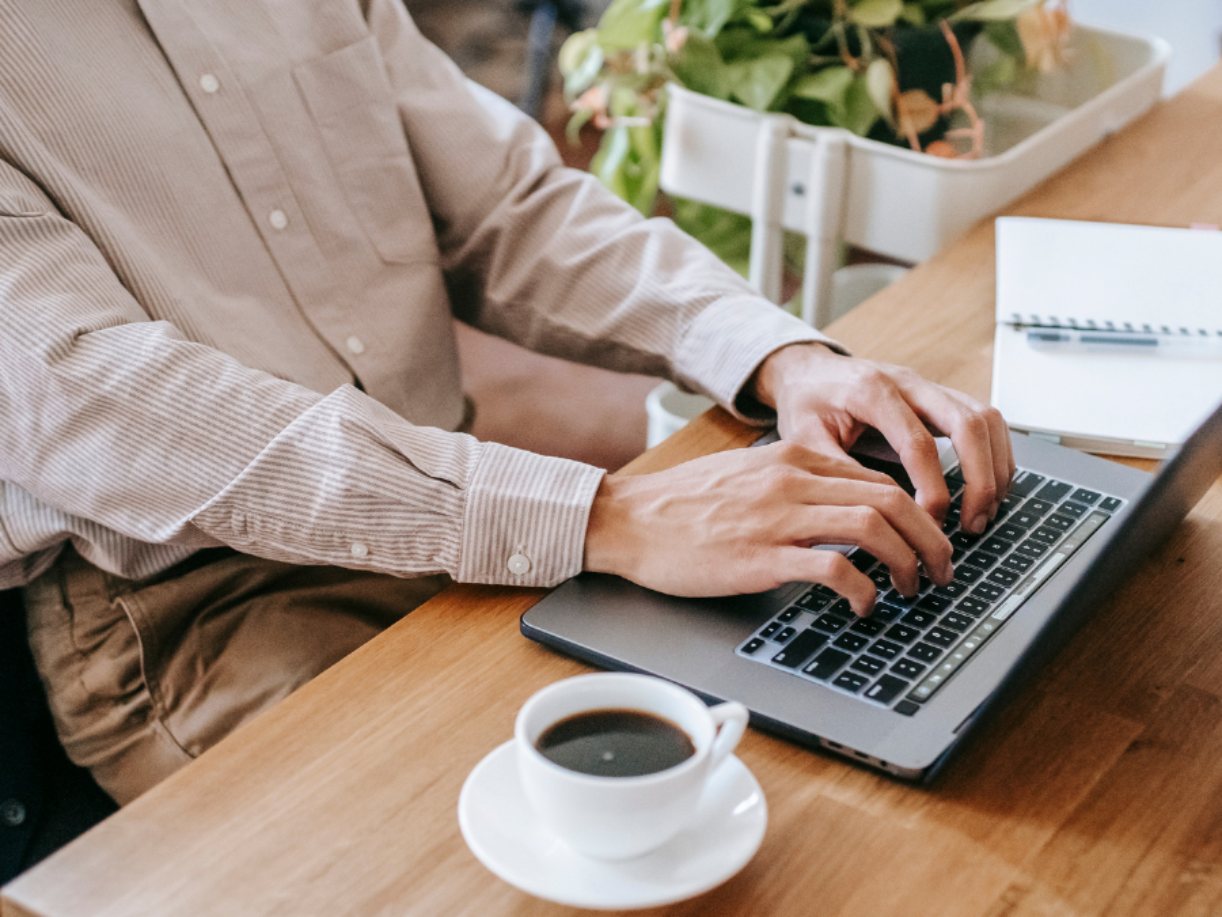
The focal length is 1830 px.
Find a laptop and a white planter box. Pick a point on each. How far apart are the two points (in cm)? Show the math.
Laptop: at (938, 629), depth ≈ 85.7 cm
White planter box: at (910, 178), depth ≈ 132.1 cm
Gap in the image plane ≈ 28.6 cm
Depth gap = 132.1 - 85.7 = 46.4 cm
Distance = √(gap in the image plane² + depth gap²) = √(28.6² + 46.4²) = 54.5 cm
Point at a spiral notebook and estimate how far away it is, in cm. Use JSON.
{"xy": [1167, 309], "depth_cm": 111.9}
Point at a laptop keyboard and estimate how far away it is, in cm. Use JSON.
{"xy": [938, 613], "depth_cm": 86.8}
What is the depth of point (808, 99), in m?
1.423
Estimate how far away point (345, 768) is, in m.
0.800
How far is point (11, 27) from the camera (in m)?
0.991
